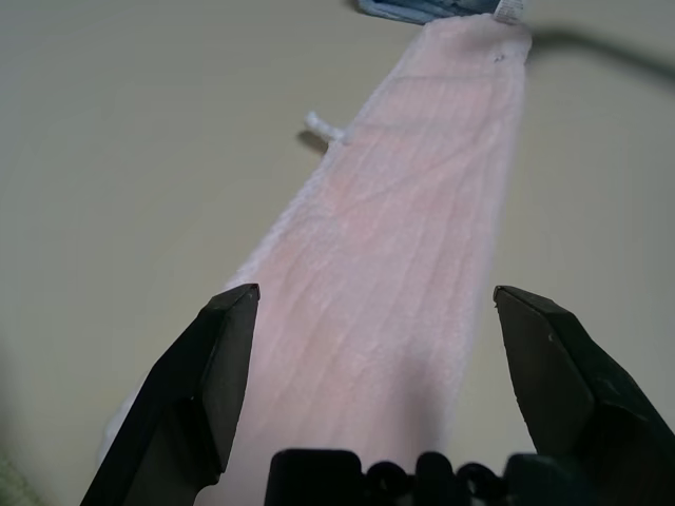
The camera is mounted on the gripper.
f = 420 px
Which is further off, pixel column 84, row 199 or pixel column 56, row 46? Answer: pixel column 56, row 46
Need the closer of pixel column 351, row 150 and pixel column 378, row 60 to the camera. Answer: pixel column 351, row 150
Please report the distance between the lens and pixel column 274, row 43. Answer: about 15.8 inches
For the log: distance between pixel column 378, row 60 and pixel column 238, row 183? Answer: about 8.4 inches
i need the depth for pixel column 593, row 173 Answer: about 11.4 inches
Quick check: how far is pixel column 84, row 199 from pixel column 593, row 173? Answer: about 13.3 inches
